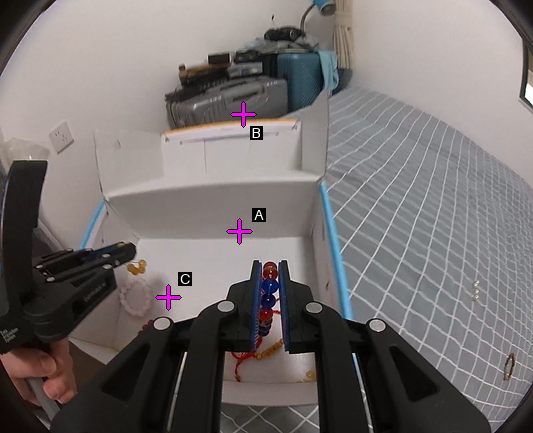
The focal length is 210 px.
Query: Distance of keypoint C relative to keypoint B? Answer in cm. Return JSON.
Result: {"answer_cm": 61.7}
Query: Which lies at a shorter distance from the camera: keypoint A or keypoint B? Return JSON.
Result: {"answer": "keypoint A"}
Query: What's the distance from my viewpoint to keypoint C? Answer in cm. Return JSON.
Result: {"answer_cm": 27.2}
